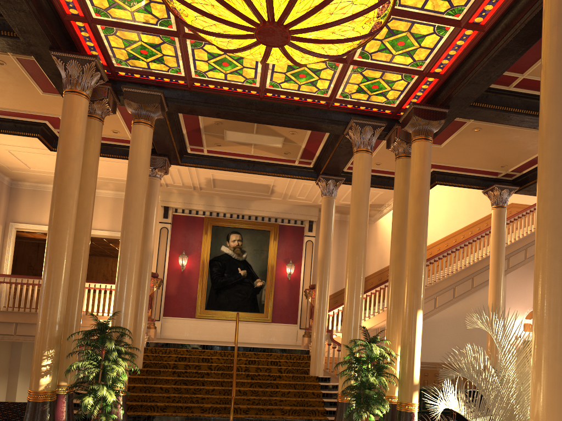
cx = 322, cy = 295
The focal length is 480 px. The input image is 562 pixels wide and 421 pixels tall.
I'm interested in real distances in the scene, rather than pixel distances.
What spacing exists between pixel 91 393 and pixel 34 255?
517 inches

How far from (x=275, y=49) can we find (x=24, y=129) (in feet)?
23.6

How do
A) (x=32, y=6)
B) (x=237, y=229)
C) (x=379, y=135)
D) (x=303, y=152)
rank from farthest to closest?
(x=237, y=229)
(x=303, y=152)
(x=379, y=135)
(x=32, y=6)

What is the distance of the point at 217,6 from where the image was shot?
18.3 ft

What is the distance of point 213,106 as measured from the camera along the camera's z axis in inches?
339

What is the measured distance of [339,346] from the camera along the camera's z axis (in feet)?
38.7

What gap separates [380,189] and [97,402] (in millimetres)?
9949

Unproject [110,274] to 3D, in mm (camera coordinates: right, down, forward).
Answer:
(-9115, -920, 20824)

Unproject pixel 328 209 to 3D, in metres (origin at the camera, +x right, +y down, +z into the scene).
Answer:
(0.22, -2.14, 11.89)

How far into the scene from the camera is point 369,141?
8.80m

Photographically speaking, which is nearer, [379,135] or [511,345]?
[511,345]

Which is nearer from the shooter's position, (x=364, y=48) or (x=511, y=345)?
(x=511, y=345)

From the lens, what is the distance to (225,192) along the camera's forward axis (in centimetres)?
1529

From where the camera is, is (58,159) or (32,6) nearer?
(32,6)

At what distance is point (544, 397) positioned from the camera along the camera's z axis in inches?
120

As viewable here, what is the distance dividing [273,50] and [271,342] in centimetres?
1114

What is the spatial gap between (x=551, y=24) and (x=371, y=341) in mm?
5382

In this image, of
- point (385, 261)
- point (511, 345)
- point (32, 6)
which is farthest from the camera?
point (385, 261)

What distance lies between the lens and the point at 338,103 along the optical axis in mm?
8625

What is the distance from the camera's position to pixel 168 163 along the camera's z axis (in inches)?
449

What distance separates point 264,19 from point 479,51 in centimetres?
319

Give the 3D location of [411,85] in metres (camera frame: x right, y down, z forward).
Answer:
(1.51, -3.52, 7.98)

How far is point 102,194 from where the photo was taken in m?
15.9
